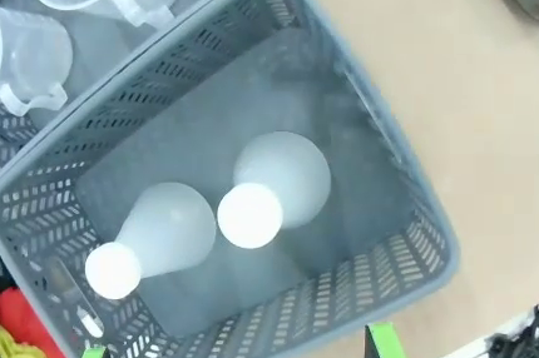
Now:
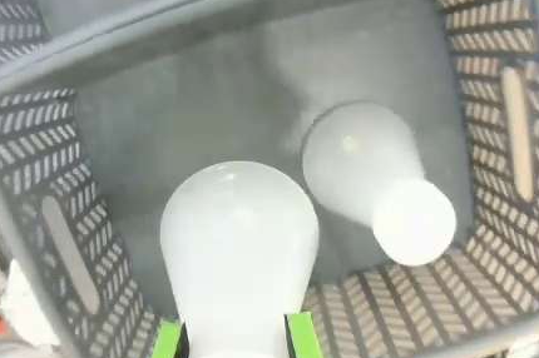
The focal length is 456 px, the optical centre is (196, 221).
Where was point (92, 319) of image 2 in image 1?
[96, 339]
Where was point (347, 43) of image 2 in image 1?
[244, 90]
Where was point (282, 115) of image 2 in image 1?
[213, 162]
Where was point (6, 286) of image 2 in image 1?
out of view
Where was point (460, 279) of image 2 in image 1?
[389, 260]
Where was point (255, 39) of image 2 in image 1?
[177, 111]
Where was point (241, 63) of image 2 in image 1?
[173, 131]
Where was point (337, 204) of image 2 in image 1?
hidden
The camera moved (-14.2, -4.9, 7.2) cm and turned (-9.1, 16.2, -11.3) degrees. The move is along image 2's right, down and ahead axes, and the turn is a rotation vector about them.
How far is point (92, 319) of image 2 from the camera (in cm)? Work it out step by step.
Match in image 1: (96, 339)
Lens distortion: too large to triangulate
Depth by eye ~ 29.0 cm
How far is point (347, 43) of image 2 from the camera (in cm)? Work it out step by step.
Match in image 1: (244, 90)
Lens distortion: too large to triangulate
Depth by eye ~ 29.1 cm
